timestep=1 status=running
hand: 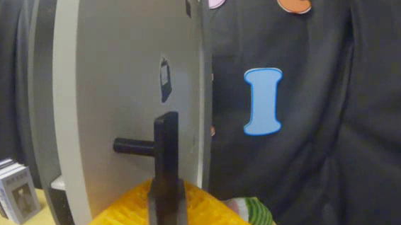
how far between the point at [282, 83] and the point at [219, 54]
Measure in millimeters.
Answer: roughly 302 millimeters
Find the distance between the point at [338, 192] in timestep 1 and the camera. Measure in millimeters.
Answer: roughly 933 millimeters
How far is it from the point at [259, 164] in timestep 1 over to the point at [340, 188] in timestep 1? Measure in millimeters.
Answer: roughly 459 millimeters
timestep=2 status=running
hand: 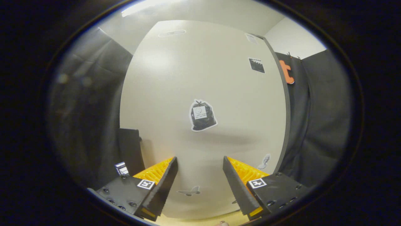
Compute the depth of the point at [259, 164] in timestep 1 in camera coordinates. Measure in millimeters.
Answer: roughly 1013 millimeters
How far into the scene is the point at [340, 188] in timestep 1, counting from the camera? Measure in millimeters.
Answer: roughly 926 millimeters
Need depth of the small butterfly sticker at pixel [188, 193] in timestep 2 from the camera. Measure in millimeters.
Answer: roughly 135 millimeters
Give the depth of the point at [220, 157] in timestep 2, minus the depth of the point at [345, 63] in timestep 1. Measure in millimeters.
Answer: -760 millimeters
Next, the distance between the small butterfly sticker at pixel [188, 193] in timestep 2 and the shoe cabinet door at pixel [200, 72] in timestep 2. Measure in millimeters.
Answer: roughly 238 millimeters
